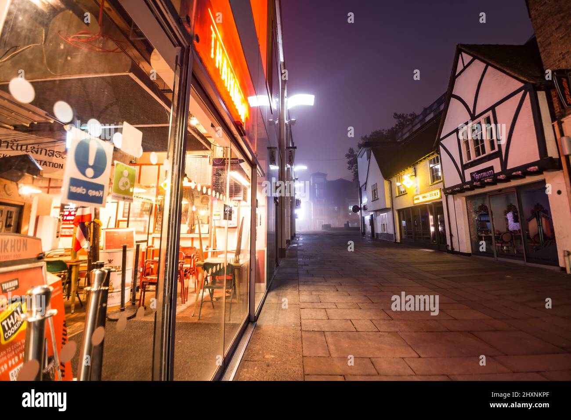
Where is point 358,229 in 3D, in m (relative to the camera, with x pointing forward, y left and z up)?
(40.84, -13.80, -3.77)

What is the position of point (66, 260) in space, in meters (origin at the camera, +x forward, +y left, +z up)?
(2.36, 2.39, -0.55)

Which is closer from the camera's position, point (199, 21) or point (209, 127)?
point (199, 21)

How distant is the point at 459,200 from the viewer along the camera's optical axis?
11180 mm

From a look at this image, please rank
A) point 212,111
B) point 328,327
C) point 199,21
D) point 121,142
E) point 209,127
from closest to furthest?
point 121,142 < point 199,21 < point 212,111 < point 209,127 < point 328,327

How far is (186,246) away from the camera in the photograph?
6.29 metres

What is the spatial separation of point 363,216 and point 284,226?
1866cm

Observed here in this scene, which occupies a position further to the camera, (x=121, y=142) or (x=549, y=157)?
(x=549, y=157)

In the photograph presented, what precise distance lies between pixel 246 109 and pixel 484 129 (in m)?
11.4

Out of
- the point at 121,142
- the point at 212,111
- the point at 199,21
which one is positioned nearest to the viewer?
the point at 121,142

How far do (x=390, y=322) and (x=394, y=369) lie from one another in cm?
138

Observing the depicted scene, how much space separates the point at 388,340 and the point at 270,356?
1.78 meters

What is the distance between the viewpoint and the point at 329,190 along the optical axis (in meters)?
65.8

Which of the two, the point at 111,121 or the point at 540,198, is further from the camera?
the point at 540,198

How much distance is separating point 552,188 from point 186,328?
37.6 ft

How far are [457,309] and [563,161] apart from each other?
6919mm

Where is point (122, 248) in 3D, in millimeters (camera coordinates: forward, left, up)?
(4129, 3112, -733)

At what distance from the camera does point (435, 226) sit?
43.9 ft

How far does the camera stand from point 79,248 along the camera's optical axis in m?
1.87

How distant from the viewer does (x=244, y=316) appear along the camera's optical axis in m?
3.93

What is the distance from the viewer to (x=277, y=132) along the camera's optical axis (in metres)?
9.09

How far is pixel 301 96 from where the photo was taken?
980cm

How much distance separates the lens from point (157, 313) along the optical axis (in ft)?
4.52
